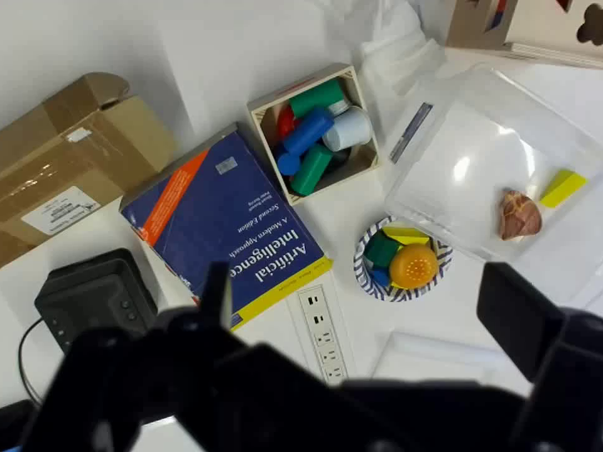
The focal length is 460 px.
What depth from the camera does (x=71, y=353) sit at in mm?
99

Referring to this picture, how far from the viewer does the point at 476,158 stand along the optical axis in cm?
68.9

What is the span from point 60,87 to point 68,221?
0.533 feet

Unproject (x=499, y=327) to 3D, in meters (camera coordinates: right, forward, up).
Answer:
(0.062, 0.151, -0.032)

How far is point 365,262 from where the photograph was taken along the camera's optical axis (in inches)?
27.29

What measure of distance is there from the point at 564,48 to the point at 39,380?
0.827 meters

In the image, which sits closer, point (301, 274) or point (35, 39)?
point (35, 39)

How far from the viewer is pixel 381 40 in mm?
577

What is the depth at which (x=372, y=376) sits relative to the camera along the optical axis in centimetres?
80.9

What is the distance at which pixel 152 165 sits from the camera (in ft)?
1.770

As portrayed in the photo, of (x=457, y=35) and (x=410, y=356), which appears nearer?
(x=457, y=35)

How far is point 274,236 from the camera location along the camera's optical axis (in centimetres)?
62.5

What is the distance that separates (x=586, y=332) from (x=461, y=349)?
756 mm

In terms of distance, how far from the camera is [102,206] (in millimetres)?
562

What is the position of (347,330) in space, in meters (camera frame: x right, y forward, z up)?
(0.075, 0.765, -0.172)

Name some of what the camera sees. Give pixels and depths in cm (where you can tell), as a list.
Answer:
- green block (382, 250): 68.0 cm
- clear tub (461, 135)
- yellow block (563, 188): 71.8 cm

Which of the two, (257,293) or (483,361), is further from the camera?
(483,361)

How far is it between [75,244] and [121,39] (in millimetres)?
279
